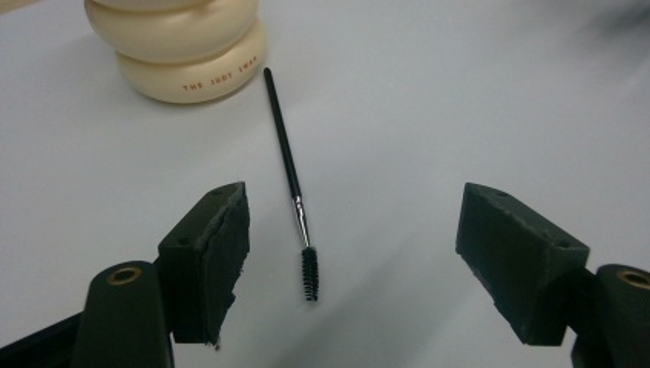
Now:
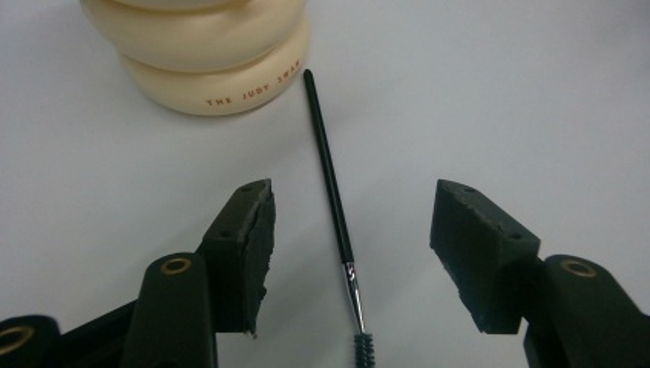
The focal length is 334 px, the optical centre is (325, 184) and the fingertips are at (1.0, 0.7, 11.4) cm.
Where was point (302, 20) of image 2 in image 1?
[257, 21]
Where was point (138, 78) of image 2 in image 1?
[128, 75]
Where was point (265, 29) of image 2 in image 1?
[224, 25]
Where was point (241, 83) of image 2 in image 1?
[209, 71]
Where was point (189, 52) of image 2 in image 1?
[164, 43]
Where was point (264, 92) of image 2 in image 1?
[229, 80]
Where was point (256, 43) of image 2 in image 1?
[217, 36]
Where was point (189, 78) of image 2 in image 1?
[167, 69]
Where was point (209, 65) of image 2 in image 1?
[181, 53]
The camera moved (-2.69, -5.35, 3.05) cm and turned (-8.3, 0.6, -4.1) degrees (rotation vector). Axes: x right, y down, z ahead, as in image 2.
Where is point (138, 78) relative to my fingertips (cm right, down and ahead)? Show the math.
In image 1: (128, 75)
Lens distortion: small
Corrected for the turn = (128, 75) rotated by (8.3, -0.6, 4.1) degrees = (121, 2)
Parallax in y = 2 - 78 = -76 px
Pixels from centre = 2 - 184 = -182 px
Depth = (focal length * move down - pixels from centre * move ahead) / parallax = (334 * (-5.35) - (-182) * 3.05) / (-76) = (-1786.9 - (-555.1)) / (-76) = -1231.8 / (-76) = 16.2 cm
Right of the camera = (x - centre x) * depth / focal length = (138 - 325) * 16.2 / 334 = -9.1 cm
Down from the camera = (y - centre y) * depth / focal length = (78 - 184) * 16.2 / 334 = -5.1 cm
Offset = (right, down, depth) - fingertips = (-9.1, -5.1, 16.2) - (1.0, 0.7, 11.4) = (-10.1, -5.8, 4.8) cm
Between the fingers? no
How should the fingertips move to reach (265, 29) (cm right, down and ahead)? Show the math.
In image 1: (224, 25)
Lens distortion: small
Corrected for the turn = (224, 25) rotated by (8.3, -0.6, 4.1) degrees = (226, -48)
Parallax in y = -48 - 29 = -77 px
Pixels from centre = -48 - 184 = -232 px
Depth = (focal length * move down - pixels from centre * move ahead) / parallax = (334 * (-5.35) - (-232) * 3.05) / (-77) = (-1786.9 - (-707.6)) / (-77) = -1079.3 / (-77) = 14.0 cm
Right of the camera = (x - centre x) * depth / focal length = (265 - 325) * 14.0 / 334 = -2.5 cm
Down from the camera = (y - centre y) * depth / focal length = (29 - 184) * 14.0 / 334 = -6.5 cm
Offset = (right, down, depth) - fingertips = (-2.5, -6.5, 14.0) - (1.0, 0.7, 11.4) = (-3.5, -7.2, 2.6) cm
Between the fingers? no
